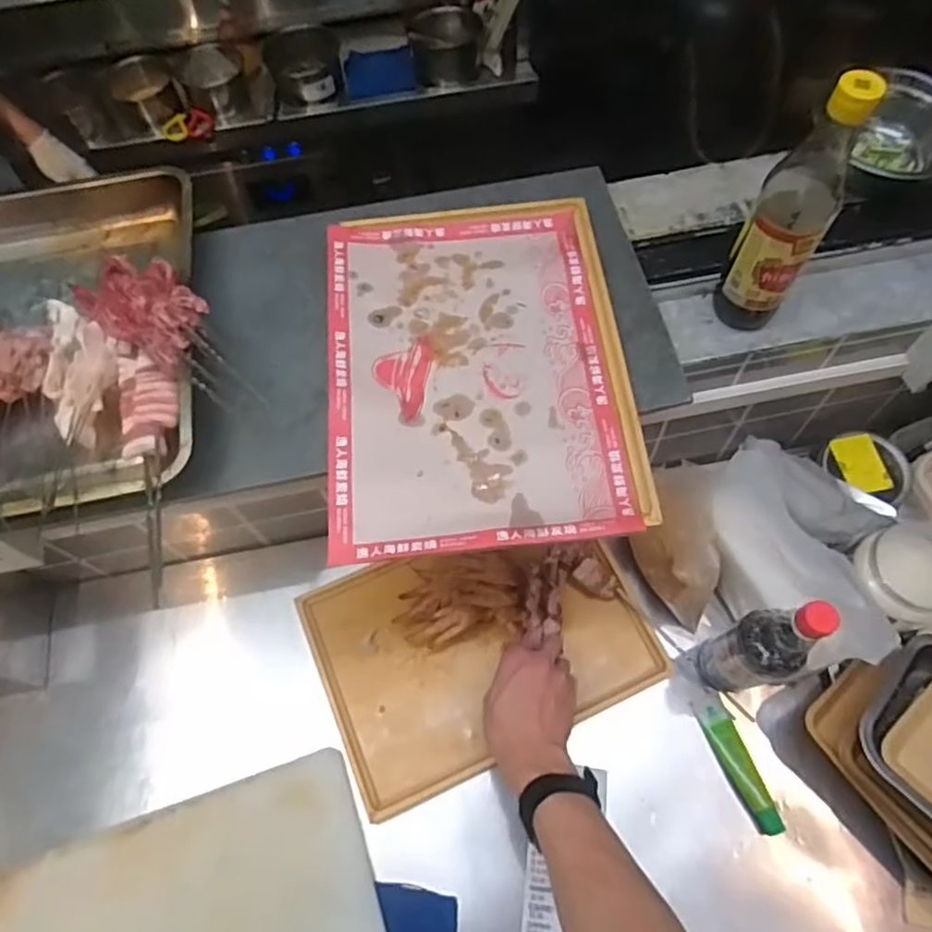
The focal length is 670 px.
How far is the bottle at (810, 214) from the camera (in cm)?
57.5
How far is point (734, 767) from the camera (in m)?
0.696
